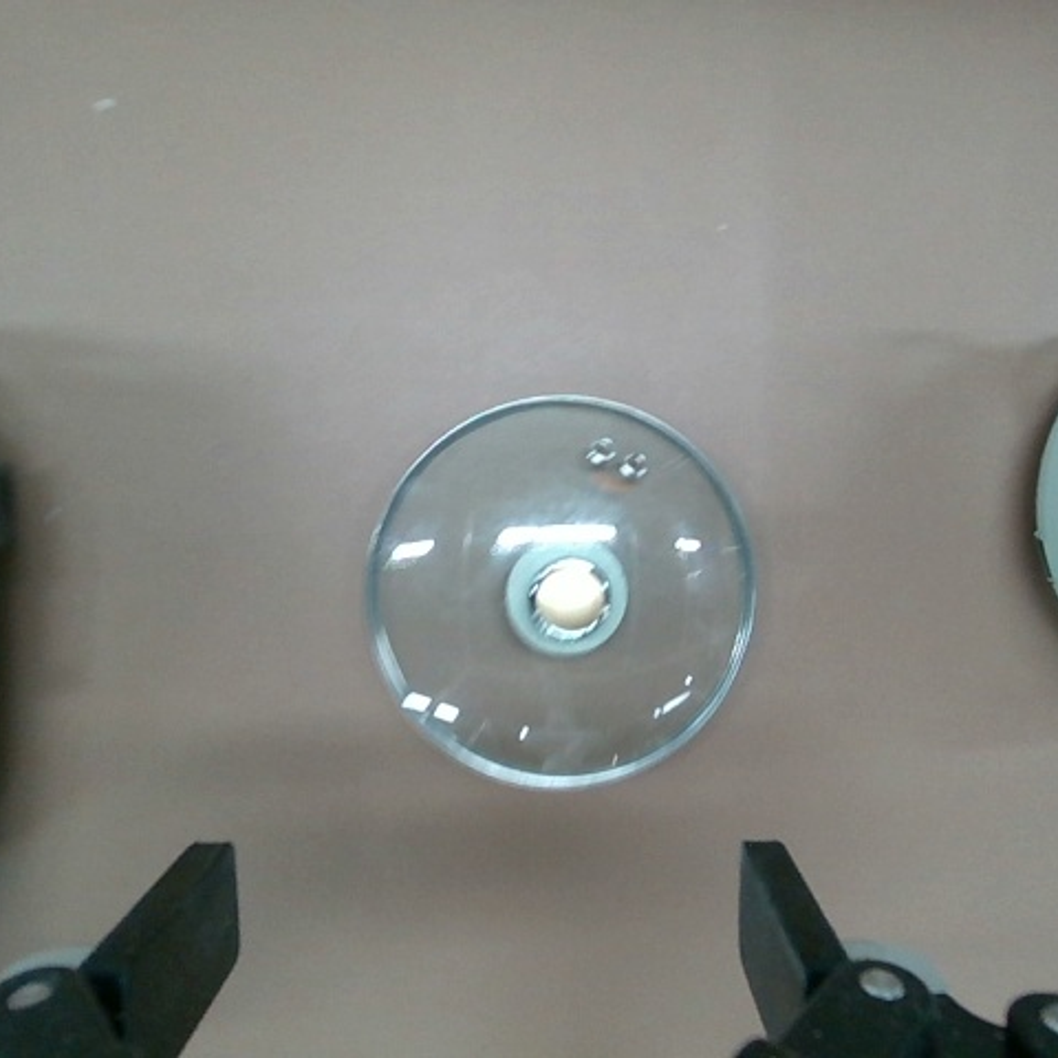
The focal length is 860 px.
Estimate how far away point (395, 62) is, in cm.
51.2
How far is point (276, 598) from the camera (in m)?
0.517
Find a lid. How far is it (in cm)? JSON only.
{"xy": [560, 563], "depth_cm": 48.8}
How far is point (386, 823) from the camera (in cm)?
52.5
